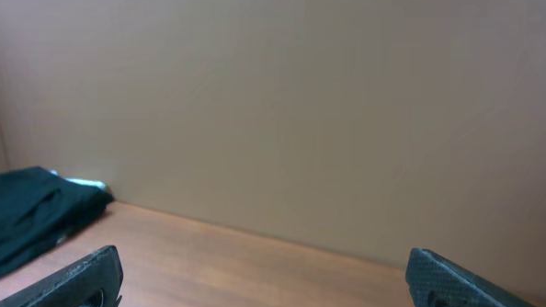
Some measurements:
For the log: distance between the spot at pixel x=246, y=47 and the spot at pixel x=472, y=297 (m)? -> Approx. 0.530 metres.
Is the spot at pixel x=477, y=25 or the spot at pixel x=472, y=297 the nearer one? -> The spot at pixel x=472, y=297.
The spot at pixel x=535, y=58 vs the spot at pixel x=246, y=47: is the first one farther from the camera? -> No.
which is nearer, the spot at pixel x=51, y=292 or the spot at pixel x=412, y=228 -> The spot at pixel x=51, y=292.
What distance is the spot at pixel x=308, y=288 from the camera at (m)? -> Approx. 0.527 metres.
